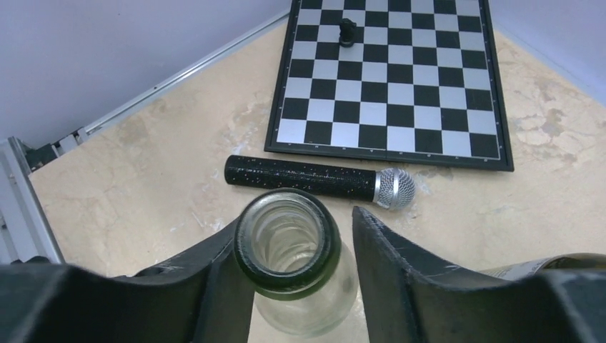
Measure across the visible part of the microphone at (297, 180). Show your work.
Physical span ≈ 22.9 cm
Opposite edges: (224, 175), (414, 190)
Span in the image = √((414 − 224)² + (190 − 175)²) = 191 px
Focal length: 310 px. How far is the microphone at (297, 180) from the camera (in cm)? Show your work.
Distance from the camera = focal length × physical span / span in the image = 310 × 22.9 / 191 = 37.2 cm
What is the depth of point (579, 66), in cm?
45.9
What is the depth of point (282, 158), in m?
0.419
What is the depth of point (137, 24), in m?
0.427
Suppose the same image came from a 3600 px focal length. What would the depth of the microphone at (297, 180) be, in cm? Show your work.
Distance from the camera = focal length × physical span / span in the image = 3600 × 22.9 / 191 = 431.6 cm
